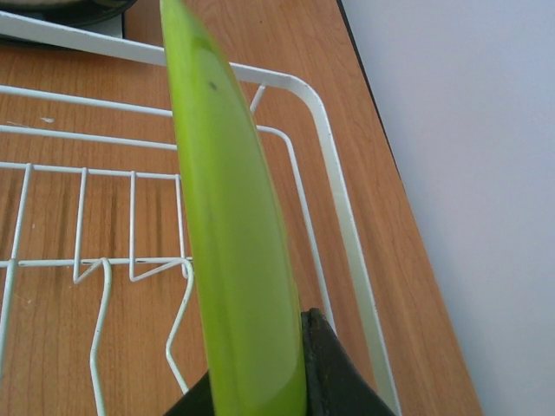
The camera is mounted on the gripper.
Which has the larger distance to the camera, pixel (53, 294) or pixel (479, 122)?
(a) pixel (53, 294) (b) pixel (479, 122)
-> b
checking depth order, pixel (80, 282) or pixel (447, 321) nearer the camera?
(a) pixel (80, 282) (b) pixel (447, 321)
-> a
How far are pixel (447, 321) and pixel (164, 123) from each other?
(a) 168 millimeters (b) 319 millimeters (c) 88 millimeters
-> b
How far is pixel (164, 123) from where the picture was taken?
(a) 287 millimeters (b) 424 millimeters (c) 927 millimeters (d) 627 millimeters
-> a
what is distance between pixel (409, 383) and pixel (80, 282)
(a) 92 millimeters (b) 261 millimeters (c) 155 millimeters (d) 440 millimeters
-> b
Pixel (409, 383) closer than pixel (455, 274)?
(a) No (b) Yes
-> b
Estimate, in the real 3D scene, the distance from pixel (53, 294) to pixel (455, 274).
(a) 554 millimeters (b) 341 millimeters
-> b
